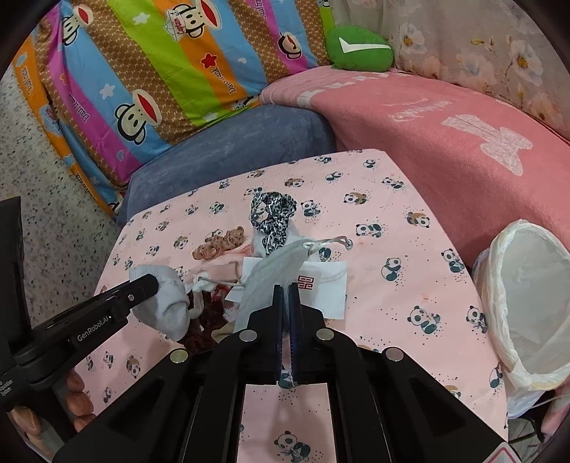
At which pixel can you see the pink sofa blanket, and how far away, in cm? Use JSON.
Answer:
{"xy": [445, 135], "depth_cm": 30.9}

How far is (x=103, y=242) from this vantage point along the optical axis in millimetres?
607

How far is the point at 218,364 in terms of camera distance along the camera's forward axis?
64 millimetres

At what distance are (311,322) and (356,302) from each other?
0.470ft

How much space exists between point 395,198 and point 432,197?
180 mm

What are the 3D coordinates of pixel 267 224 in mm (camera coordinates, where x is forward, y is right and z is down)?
(227, -19, -16)

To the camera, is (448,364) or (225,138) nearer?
(448,364)

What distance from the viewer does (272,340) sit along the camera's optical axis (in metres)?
0.081

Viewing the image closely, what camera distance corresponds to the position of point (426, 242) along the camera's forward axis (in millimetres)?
237

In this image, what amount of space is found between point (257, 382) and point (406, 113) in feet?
1.800

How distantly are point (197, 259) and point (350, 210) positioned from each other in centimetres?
22.3

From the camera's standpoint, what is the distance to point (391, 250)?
245 millimetres

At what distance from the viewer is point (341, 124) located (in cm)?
55.7

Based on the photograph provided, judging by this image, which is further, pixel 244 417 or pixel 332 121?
pixel 332 121

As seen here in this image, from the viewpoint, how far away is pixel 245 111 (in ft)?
2.772

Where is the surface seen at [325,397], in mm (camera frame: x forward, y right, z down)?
(163, 36, 143)

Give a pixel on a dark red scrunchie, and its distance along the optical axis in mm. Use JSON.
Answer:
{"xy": [208, 318], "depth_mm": 221}

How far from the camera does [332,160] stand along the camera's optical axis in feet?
1.326

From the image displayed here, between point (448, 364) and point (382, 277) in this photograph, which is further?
point (382, 277)

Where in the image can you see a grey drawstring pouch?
(274, 274)
